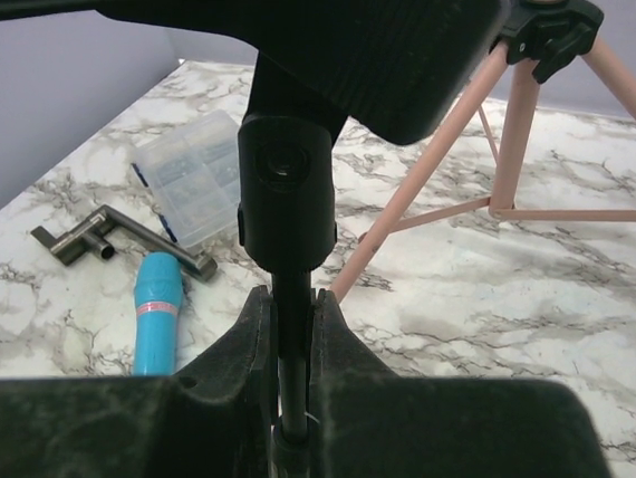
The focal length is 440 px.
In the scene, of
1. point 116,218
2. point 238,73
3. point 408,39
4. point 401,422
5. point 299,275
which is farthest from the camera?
point 238,73

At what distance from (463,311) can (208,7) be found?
0.36 m

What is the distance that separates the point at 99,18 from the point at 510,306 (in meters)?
0.74

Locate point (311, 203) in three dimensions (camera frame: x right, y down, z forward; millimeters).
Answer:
(-1, -8, 98)

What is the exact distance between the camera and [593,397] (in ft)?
1.06

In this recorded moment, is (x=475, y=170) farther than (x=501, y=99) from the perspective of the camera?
No

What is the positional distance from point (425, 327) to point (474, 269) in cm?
7.9

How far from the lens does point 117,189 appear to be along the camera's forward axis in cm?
59.0

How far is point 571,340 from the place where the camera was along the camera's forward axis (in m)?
0.35

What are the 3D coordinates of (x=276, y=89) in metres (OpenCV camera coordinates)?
(-0.008, -0.029, 0.086)

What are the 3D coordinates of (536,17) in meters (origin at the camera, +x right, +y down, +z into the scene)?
(0.124, -0.126, 0.248)

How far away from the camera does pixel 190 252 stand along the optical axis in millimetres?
458

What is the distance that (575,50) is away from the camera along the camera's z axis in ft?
0.80

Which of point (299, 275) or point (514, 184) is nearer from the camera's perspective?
point (299, 275)

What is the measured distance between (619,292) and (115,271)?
0.50 metres

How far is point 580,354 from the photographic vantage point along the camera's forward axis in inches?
13.53

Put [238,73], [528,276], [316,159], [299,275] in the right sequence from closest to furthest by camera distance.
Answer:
[316,159] → [299,275] → [528,276] → [238,73]

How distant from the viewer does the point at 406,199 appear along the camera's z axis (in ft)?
0.96

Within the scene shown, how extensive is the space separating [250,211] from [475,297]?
339 millimetres

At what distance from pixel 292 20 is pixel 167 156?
1.675ft

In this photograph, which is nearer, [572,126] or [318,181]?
[318,181]

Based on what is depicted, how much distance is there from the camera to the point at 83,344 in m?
0.43

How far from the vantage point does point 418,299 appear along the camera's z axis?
1.317ft
